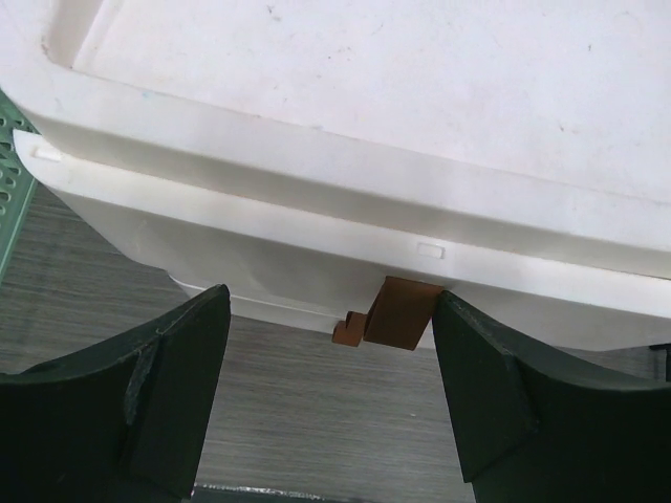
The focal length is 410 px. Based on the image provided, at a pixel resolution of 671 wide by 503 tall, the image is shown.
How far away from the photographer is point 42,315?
0.319m

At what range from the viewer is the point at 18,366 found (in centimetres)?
30.6

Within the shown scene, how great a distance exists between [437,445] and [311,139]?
0.301 metres

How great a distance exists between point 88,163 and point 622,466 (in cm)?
14.0

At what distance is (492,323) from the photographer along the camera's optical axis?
10.9 centimetres

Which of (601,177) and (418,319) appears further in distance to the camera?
(601,177)

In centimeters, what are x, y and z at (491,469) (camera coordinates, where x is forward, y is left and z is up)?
(9.3, -3.5, -5.0)

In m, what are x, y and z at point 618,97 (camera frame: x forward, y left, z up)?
(0.184, -0.127, 0.070)

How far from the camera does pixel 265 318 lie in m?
0.332

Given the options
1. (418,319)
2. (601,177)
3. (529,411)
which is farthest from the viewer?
(601,177)

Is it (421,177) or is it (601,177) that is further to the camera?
(601,177)

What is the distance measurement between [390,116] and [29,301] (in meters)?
0.320

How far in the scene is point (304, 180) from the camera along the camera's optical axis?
10.7cm

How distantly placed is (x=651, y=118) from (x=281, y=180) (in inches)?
7.04

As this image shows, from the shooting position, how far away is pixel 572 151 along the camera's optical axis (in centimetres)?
17.5

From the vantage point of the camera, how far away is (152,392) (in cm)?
8.8

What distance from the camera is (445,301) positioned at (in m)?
0.133
